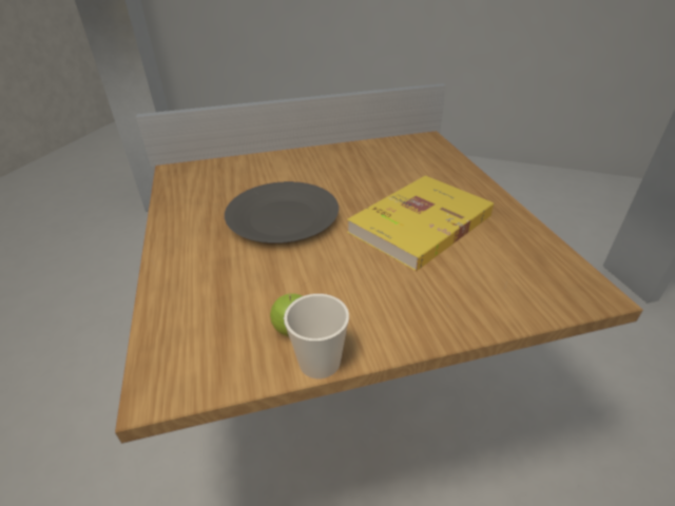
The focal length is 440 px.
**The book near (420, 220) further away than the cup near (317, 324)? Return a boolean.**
true

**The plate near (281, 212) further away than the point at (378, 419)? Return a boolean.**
false

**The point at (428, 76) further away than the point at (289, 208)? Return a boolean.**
true

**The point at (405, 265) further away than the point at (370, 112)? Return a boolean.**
false

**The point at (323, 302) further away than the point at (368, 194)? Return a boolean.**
false

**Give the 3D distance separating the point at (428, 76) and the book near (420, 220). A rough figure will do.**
220 centimeters

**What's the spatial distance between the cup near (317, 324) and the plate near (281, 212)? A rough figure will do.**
37 centimeters

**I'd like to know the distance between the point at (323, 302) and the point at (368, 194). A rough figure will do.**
44 centimeters

